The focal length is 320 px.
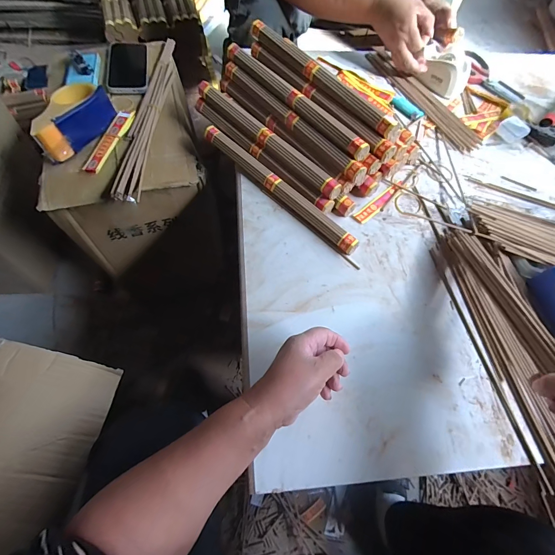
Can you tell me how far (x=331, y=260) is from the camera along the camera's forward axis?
1.529 ft

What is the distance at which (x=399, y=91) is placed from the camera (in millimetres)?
646

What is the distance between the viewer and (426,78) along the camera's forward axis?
0.649 metres

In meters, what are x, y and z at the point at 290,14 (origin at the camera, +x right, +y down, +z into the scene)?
(0.030, -0.590, 0.723)

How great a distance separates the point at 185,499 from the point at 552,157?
790 millimetres

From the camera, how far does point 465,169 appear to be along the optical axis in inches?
22.24

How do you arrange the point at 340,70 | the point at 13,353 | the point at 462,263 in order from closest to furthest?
the point at 13,353, the point at 462,263, the point at 340,70

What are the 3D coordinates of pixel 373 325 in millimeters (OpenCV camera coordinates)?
(127, 64, 426)

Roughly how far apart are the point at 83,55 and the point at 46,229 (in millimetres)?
508

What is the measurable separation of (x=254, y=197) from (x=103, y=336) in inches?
23.03

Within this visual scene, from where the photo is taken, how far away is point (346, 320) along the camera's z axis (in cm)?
42.7

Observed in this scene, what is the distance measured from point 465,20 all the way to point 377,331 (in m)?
1.968

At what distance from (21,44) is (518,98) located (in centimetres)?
167.7

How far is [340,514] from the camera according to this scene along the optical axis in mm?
691

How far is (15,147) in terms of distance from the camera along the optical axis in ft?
2.450

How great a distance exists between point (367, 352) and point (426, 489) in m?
0.535

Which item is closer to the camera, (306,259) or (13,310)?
(306,259)

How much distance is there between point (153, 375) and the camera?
80.5 centimetres

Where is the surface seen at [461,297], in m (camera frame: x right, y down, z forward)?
(0.259, 0.029, 0.453)

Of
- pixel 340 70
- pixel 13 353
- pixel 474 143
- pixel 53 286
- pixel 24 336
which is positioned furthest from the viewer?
pixel 53 286

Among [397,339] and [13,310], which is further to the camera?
[13,310]

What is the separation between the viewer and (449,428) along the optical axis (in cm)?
37.6

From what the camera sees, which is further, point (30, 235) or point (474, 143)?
point (30, 235)
